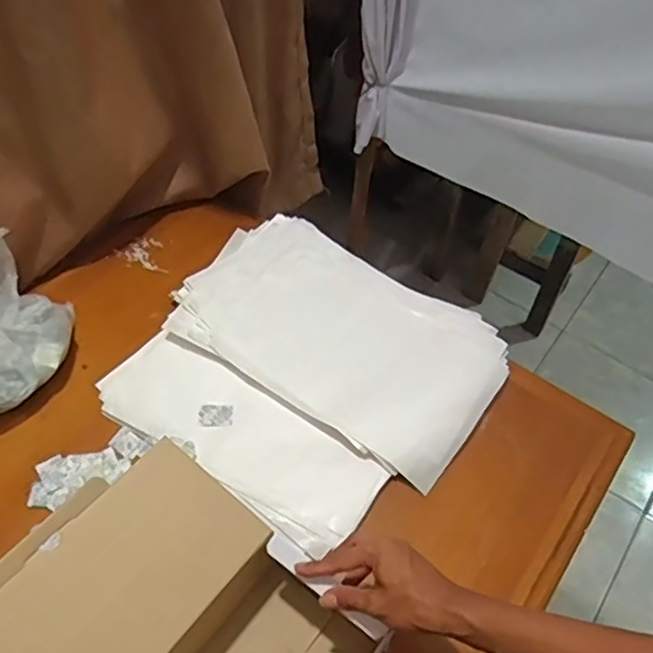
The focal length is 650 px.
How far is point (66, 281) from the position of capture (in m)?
0.957

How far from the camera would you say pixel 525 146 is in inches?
41.58

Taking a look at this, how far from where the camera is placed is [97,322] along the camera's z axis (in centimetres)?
90.8

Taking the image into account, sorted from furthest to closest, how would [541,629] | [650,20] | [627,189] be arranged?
[627,189] → [650,20] → [541,629]

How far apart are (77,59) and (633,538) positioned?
1523 millimetres

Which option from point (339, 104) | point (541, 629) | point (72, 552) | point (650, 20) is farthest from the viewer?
point (339, 104)

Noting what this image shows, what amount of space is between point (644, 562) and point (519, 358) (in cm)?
64.9

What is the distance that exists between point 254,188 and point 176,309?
252 millimetres

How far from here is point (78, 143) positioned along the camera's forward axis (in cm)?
85.0

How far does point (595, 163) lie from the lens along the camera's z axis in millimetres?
999

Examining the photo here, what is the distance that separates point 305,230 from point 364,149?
30.6 cm

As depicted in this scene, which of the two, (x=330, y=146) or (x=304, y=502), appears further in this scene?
(x=330, y=146)

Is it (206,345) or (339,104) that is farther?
(339,104)

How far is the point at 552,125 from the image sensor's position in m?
1.001

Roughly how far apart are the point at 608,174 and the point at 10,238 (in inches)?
34.02

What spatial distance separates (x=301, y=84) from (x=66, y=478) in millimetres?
713

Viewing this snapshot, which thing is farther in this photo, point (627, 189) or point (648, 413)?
point (648, 413)

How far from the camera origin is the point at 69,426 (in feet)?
2.654

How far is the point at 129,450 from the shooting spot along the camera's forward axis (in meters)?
0.791

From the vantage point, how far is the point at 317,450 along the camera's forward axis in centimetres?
79.5

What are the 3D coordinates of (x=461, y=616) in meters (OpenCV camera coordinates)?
(0.109, 0.234, 0.516)

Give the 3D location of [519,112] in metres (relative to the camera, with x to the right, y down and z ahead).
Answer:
(0.304, -0.337, 1.025)

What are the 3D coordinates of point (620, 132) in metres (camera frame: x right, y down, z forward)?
(0.431, -0.284, 0.949)
